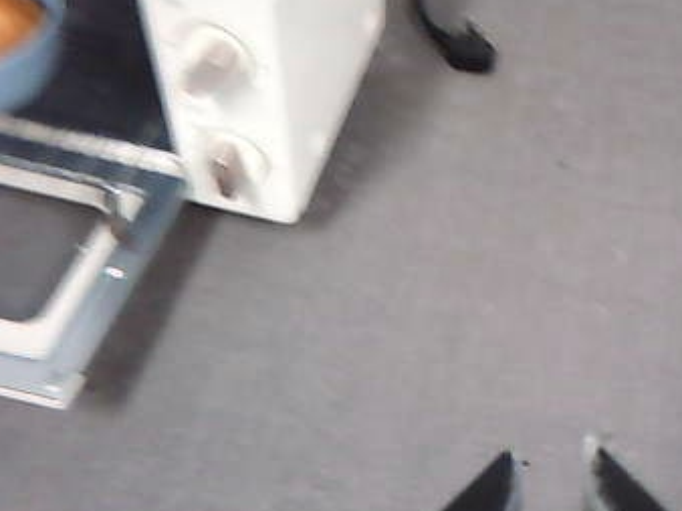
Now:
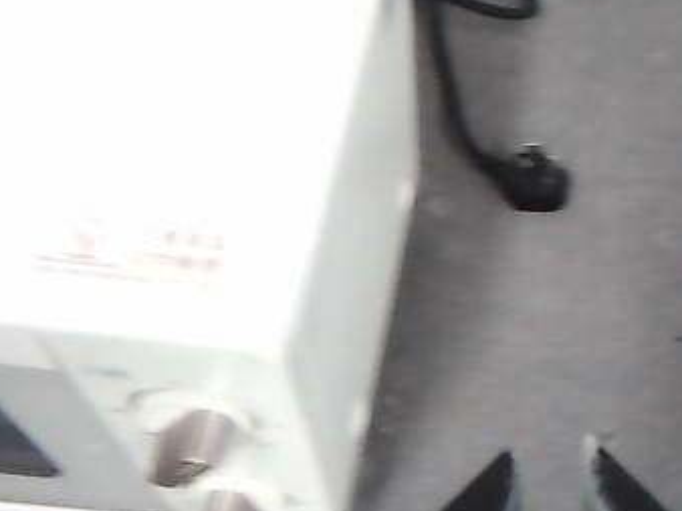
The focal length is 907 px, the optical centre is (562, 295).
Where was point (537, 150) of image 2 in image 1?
[475, 26]
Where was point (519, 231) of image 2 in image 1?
[454, 82]
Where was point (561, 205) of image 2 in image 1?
[488, 70]
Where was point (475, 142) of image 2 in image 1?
[429, 18]
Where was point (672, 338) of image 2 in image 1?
[555, 162]
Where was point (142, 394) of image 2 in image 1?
[190, 29]
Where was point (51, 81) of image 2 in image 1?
out of view
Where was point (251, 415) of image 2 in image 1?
[258, 53]
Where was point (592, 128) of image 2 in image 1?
[519, 27]
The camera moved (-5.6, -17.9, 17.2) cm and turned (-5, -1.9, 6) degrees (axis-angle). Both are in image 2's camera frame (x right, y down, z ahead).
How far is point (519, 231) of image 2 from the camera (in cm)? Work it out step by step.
Match in image 1: (454, 82)
Lens distortion: small
With the camera's turn undone = (454, 82) rotated by (5, 1.9, -6) degrees = (456, 9)
Shift in y = 9 - 231 = -222 px
Pixels from centre = 9 - 295 = -286 px
Depth = (focal length × move down - pixels from centre × move ahead) / shift = (907 × (-17.9) - (-286) × 17.2) / (-222) = (-16235.3 - (-4919.2)) / (-222) = -11316.1 / (-222) = 51.0 cm
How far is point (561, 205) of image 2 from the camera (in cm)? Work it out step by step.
Match in image 1: (488, 70)
Lens distortion: small
With the camera's turn undone = (488, 70) rotated by (5, 1.9, -6) degrees = (489, -8)
Shift in y = -8 - 205 = -213 px
Pixels from centre = -8 - 295 = -303 px
Depth = (focal length × move down - pixels from centre × move ahead) / shift = (907 × (-17.9) - (-303) × 17.2) / (-213) = (-16235.3 - (-5211.6)) / (-213) = -11023.7 / (-213) = 51.8 cm
